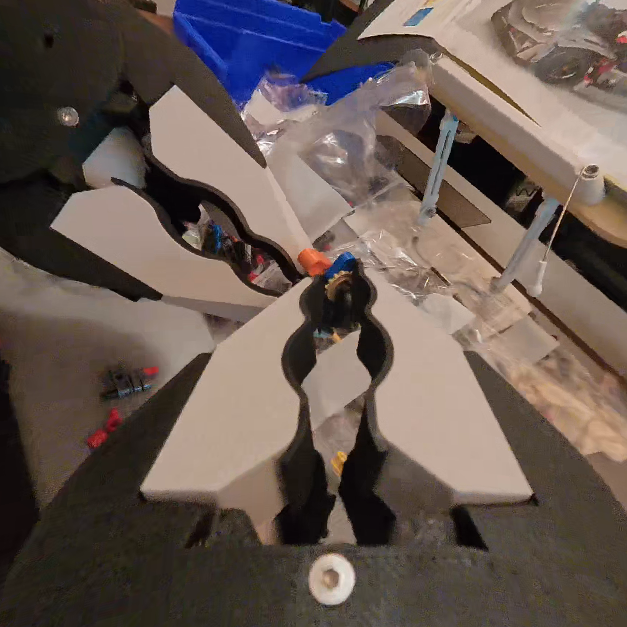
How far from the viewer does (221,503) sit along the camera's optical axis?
0.209 feet

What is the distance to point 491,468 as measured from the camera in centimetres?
6.6

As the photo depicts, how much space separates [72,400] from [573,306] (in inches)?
21.98

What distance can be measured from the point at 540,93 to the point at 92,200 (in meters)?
0.339

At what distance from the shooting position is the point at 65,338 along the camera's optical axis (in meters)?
0.257

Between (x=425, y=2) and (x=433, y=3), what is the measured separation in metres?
0.015

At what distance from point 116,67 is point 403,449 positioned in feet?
0.477

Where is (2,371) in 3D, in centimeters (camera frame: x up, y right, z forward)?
(-3.2, -16.7, 22.3)

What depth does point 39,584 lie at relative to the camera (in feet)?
0.179

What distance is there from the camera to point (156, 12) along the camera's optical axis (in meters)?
0.647

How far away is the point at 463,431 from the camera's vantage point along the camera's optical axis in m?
0.072

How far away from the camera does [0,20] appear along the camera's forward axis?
0.123 m

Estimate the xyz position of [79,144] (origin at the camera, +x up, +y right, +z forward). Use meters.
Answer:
(0.057, -0.078, 0.137)

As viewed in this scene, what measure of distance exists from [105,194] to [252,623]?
13.3 centimetres

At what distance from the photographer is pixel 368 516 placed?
21.7cm

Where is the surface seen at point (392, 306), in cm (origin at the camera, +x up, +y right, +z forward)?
(0.2, 2.3, 10.9)

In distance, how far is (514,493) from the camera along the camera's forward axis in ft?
0.203
